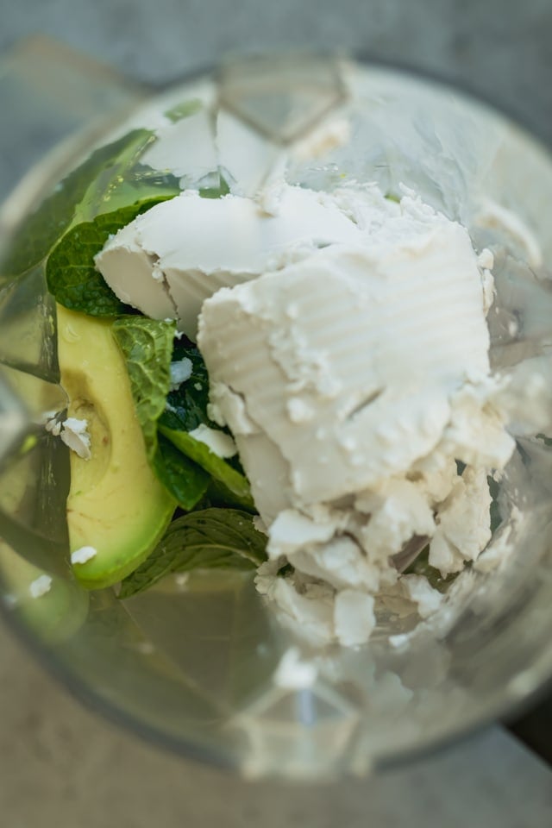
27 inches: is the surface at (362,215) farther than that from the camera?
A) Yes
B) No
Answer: B
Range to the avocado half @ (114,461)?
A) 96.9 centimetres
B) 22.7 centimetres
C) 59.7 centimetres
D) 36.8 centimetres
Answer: D
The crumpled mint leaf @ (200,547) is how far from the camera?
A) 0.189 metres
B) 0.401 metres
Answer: B
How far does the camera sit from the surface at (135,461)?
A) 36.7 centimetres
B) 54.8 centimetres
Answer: A
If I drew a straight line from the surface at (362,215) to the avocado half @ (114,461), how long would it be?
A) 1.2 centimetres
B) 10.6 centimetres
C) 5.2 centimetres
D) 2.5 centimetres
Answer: B
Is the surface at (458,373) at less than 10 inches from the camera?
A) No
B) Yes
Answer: A
